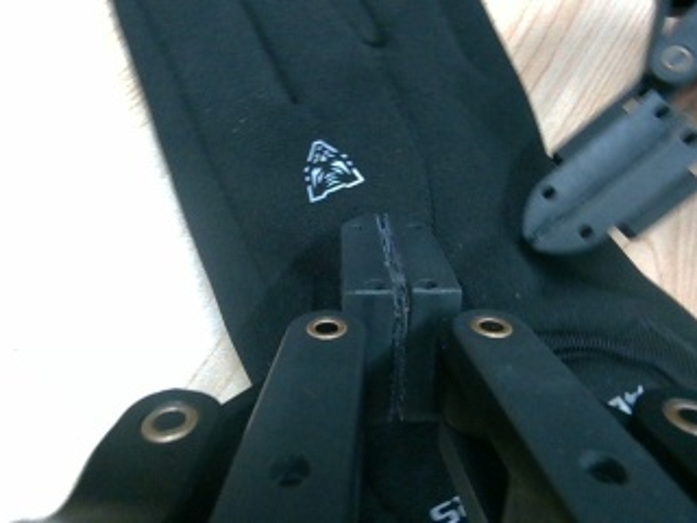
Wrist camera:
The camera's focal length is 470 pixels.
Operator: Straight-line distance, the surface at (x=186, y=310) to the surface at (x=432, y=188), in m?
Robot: I get 0.07 metres.
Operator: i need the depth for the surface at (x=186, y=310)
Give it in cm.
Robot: Close to 11 centimetres.
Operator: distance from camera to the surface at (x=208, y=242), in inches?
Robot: 4 inches or so.
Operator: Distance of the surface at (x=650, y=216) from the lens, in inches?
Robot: Close to 4 inches.
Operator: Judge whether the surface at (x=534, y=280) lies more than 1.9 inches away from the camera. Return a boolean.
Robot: True
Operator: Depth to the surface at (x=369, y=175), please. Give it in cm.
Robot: The depth is 11 centimetres.
